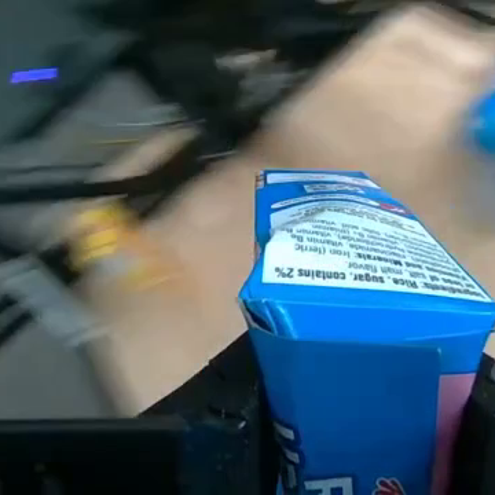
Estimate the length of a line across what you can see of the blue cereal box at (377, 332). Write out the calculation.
Actual span ≈ 3.6 cm
Edges: (250, 332), (488, 332)
Apparent span = 488 - 250 = 238 px
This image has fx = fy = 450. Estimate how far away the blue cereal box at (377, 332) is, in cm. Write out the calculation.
Distance = focal length × actual span / apparent span = 450 × 3.6 / 238 = 6.8 cm
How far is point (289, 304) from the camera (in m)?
0.07
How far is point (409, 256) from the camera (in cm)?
8.1
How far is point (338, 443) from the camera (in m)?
0.07
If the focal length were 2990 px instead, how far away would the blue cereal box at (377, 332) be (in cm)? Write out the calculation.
Distance = focal length × actual span / apparent span = 2990 × 3.6 / 238 = 45.2 cm
